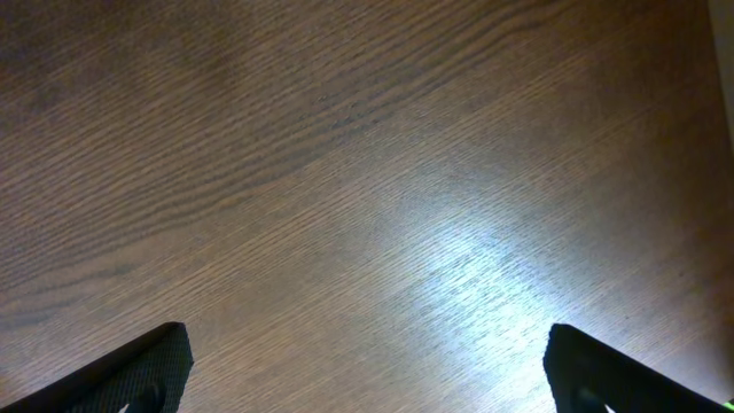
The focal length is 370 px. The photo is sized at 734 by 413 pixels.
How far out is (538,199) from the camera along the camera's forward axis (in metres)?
0.242

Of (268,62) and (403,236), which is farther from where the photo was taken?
(403,236)

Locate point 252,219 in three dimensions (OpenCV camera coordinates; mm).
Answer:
(-62, 8, 210)

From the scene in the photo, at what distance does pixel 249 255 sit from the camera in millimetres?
215

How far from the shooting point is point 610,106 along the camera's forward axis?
235 mm

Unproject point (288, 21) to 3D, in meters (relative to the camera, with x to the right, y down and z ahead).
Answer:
(-0.038, -0.093, 0.187)

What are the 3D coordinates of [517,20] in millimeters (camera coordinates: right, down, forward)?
(87, -105, 209)

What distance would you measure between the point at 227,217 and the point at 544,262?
21.0cm

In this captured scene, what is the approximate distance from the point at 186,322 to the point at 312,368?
0.084 meters

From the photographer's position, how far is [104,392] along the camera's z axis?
0.066m

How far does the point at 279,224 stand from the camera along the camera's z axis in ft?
0.701

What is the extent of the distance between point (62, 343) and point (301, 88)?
7.71 inches

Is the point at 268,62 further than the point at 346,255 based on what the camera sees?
No

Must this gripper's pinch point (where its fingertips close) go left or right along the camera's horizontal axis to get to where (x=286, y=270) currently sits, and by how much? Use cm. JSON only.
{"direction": "left", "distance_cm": 4.6}

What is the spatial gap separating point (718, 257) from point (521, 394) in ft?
0.616

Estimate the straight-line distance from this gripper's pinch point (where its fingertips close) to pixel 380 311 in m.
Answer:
0.151

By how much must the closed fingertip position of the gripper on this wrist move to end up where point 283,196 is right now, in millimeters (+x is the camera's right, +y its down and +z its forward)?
(-45, -40, 115)

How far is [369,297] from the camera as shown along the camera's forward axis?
9.36 inches

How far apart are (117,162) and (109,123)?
0.064ft

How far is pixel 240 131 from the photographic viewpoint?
0.644 ft

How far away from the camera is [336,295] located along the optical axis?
0.233 m

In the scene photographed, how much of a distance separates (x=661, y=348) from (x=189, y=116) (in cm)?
38.9

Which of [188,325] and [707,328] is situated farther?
[707,328]

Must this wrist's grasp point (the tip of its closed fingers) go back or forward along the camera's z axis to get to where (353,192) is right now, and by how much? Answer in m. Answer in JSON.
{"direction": "forward", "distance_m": 0.122}

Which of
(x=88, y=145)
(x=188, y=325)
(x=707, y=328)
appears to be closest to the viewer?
(x=88, y=145)

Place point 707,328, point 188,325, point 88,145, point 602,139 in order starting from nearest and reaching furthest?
point 88,145 < point 188,325 < point 602,139 < point 707,328

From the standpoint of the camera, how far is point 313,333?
0.777ft
